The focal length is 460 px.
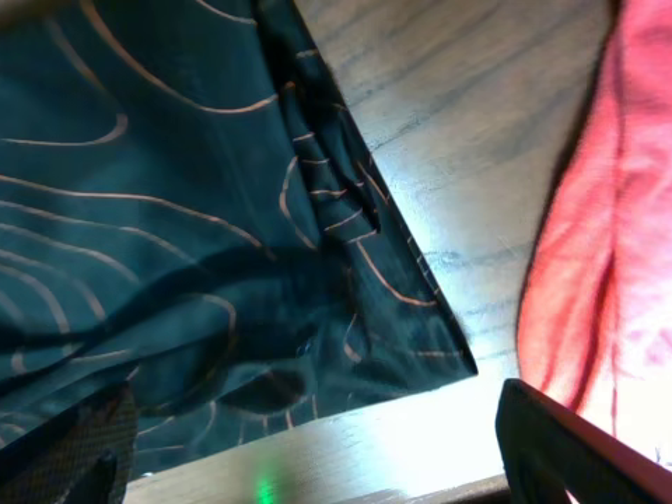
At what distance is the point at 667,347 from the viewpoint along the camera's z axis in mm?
168

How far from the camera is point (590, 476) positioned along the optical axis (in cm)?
6.7

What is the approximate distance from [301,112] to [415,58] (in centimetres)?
3.2

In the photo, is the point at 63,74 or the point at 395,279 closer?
the point at 63,74

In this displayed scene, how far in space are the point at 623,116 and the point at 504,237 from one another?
4.9 cm

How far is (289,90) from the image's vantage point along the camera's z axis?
114 millimetres

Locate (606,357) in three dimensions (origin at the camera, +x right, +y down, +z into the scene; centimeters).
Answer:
(9.8, 3.8, 16.9)

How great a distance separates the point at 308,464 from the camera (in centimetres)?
22.4

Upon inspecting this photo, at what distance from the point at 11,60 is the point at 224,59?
0.172ft

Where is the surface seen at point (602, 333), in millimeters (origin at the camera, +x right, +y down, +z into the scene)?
(94, 29, 164)

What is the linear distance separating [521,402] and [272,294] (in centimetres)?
8.7

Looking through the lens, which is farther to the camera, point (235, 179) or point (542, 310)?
point (542, 310)

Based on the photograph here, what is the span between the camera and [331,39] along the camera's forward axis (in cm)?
11.2

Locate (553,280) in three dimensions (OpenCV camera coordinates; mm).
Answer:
(73, 10, 157)

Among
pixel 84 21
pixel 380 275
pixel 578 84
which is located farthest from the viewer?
pixel 380 275

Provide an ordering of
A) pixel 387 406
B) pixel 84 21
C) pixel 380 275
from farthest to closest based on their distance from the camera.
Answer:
pixel 387 406 > pixel 380 275 > pixel 84 21

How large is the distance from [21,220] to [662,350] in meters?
0.221

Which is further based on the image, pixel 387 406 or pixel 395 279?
pixel 387 406

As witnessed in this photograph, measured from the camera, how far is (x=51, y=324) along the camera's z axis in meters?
0.157

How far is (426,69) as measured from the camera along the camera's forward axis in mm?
118

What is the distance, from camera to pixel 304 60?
0.113 meters

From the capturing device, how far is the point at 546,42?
11.7cm

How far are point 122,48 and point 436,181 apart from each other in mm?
92
